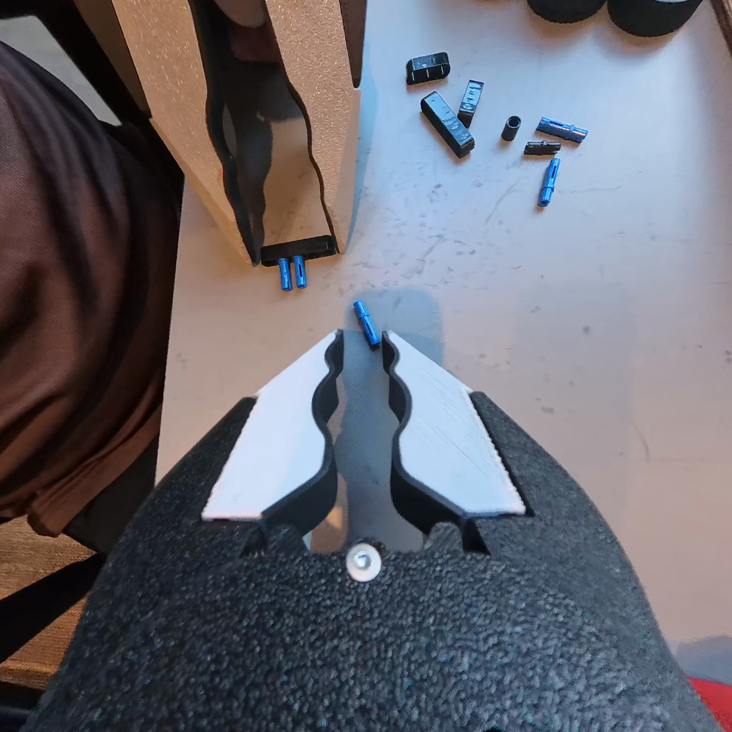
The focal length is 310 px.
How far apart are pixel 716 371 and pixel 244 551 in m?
0.199

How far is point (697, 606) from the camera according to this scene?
0.125 m

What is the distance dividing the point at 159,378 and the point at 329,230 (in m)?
0.183

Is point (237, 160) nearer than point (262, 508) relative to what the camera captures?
No

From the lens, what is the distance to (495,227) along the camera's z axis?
0.157 m

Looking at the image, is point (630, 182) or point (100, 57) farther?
point (100, 57)

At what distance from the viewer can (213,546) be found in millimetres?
57

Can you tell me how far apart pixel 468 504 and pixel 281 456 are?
0.044m

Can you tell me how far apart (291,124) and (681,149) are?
20.4cm

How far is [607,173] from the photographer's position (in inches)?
6.11

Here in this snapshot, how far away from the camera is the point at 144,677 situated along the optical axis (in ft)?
0.130

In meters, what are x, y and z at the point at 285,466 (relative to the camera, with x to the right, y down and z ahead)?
(-0.019, 0.024, 0.073)

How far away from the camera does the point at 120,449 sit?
24.7 centimetres

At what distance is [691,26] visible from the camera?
162 mm

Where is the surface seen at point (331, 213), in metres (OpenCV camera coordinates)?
(-0.016, -0.070, 0.142)

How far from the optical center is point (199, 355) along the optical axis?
163 millimetres

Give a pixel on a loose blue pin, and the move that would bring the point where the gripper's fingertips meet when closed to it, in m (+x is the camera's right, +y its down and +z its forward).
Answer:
(366,325), offset (0.001, -0.006, -0.002)

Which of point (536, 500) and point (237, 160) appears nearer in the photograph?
point (536, 500)

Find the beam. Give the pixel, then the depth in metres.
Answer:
(309,247), 0.160 metres
